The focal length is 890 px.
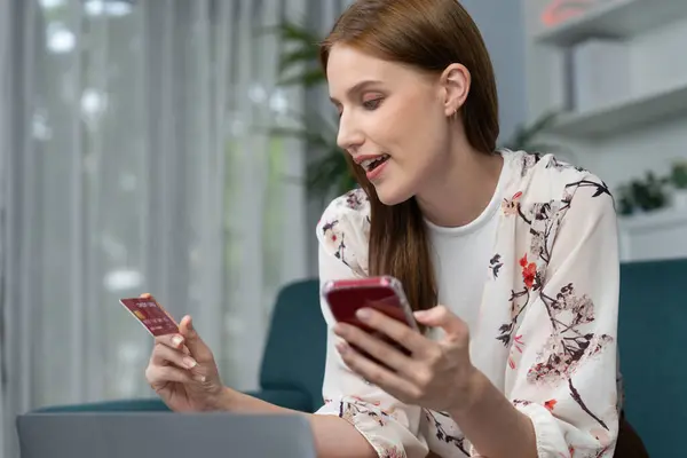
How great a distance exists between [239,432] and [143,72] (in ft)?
6.94

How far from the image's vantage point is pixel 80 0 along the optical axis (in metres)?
2.63

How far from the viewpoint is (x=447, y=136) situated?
46.8 inches

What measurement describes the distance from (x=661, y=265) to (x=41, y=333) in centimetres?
174

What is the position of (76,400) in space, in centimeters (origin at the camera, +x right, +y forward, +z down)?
(-76, 253, 48)

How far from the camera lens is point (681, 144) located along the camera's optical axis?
2.66 metres

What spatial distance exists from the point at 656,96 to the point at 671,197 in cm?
30

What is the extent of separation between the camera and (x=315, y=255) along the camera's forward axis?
296 centimetres

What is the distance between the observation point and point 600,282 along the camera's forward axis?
1.14m

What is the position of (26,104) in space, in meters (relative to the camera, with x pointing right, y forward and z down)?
(-0.88, 2.49, -0.35)

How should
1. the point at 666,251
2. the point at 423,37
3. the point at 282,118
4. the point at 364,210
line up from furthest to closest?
the point at 282,118
the point at 666,251
the point at 364,210
the point at 423,37

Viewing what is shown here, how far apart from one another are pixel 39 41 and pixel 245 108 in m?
0.65

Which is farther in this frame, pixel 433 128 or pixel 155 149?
pixel 155 149

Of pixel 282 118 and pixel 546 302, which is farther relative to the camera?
pixel 282 118

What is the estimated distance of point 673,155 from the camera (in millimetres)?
2686

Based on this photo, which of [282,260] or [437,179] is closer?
[437,179]

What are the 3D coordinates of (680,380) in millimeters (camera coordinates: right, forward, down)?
(526, 1394, 236)

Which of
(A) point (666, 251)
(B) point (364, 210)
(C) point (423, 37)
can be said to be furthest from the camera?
(A) point (666, 251)

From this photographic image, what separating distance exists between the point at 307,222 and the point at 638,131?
43.2 inches

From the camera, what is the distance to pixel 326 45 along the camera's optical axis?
1192 mm

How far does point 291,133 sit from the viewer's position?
8.91ft

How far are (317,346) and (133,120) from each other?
1100mm

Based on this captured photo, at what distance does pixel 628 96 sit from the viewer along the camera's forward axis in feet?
9.20
